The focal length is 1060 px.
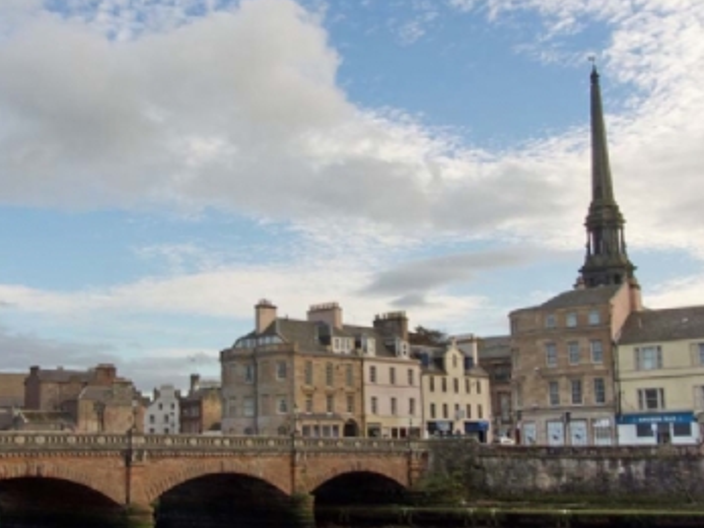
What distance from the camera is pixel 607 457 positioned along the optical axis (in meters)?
64.1

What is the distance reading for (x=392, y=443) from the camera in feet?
221

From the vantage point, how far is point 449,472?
226 ft

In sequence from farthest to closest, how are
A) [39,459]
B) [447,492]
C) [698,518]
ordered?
[447,492] > [698,518] > [39,459]

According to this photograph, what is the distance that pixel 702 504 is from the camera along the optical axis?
59360mm

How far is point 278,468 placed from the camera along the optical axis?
59.0 meters

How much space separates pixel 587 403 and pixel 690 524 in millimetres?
19290

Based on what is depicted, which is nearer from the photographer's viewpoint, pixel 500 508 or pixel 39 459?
pixel 39 459

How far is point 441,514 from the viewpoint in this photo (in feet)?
207

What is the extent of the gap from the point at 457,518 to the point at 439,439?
8.28m

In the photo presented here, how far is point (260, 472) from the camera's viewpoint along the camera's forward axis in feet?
190

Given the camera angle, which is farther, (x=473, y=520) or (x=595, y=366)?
(x=595, y=366)

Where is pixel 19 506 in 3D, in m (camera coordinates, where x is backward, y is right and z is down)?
(-56.77, -17.99, 13.12)

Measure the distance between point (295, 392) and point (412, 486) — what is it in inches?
514

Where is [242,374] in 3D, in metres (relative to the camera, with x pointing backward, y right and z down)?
(-79.55, -8.26, 8.33)

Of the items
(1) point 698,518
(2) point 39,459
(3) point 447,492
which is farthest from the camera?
(3) point 447,492

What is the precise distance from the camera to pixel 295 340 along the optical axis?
78.9m

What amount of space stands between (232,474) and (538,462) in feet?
65.4

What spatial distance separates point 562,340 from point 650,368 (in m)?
6.36

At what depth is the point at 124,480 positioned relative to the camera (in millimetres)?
50592

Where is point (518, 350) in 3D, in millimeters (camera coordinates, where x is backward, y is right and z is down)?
(-78085, 12117, 6306)

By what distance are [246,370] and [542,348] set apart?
21.8m

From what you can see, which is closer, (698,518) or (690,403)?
(698,518)
